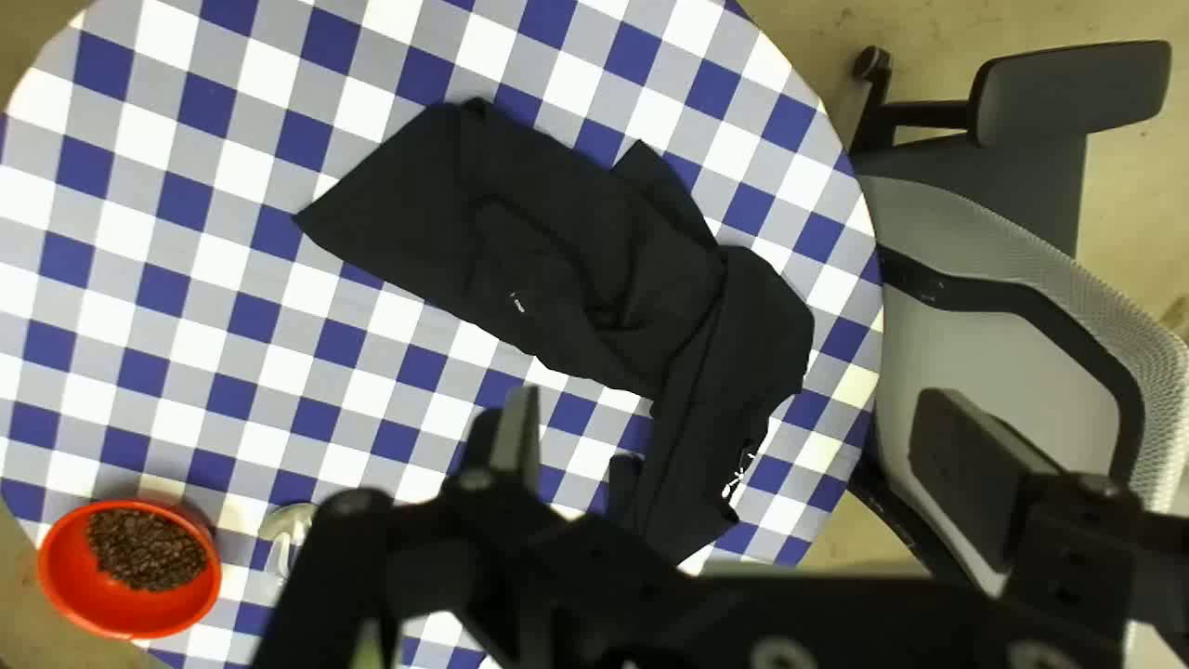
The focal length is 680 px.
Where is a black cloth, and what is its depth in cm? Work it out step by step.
Position in the image: (563, 249)
Edge pixels: (407, 124), (754, 449)
Size in pixels = √((754 − 407)² + (449 − 124)²) = 475 px
Real size ≈ 47.8 cm
Distance = focal length × real size ÷ size in pixels = 680 × 47.8 ÷ 475 = 68.4 cm
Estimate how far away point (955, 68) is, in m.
1.39
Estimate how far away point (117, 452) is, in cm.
66.3
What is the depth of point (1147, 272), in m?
1.64
